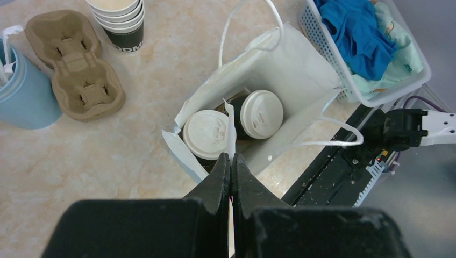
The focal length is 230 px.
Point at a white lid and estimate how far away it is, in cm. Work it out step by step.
Location: (262, 109)
Opposite edges: (261, 90), (261, 138)
Apparent size = 138 - 90 = 48 px
Actual size ~ 8.7 cm
Depth = focal length * actual size / apparent size = 230 * 8.7 / 48 = 41.7 cm
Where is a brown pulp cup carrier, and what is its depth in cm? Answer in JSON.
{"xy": [89, 93], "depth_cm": 45.2}
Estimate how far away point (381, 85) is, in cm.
64.4
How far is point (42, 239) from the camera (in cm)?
40.5
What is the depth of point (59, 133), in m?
0.45
